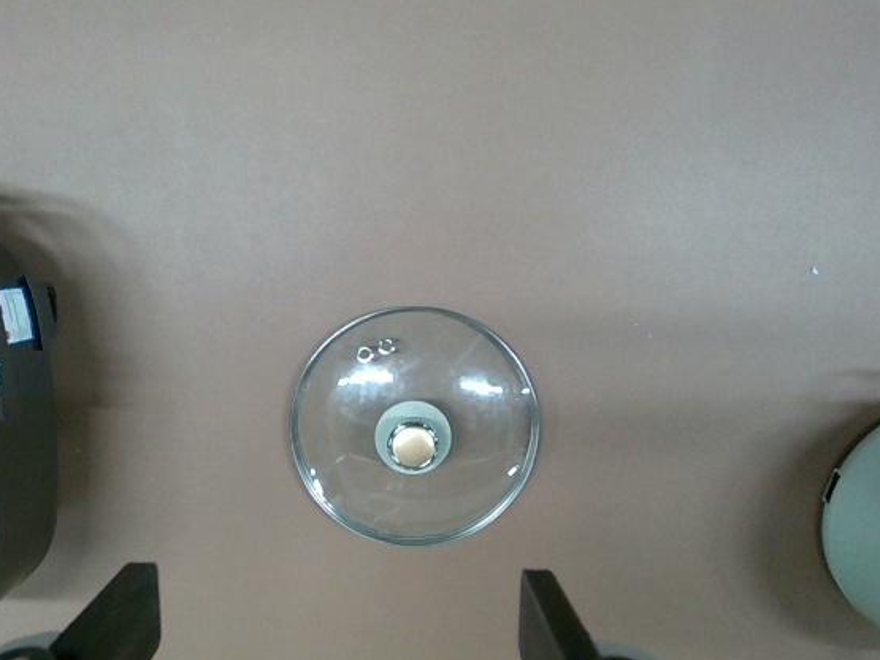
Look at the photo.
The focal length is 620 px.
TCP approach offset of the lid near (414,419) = 15.3 inches
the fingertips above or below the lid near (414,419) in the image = Below
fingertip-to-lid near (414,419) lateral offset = Right: 1.6 inches
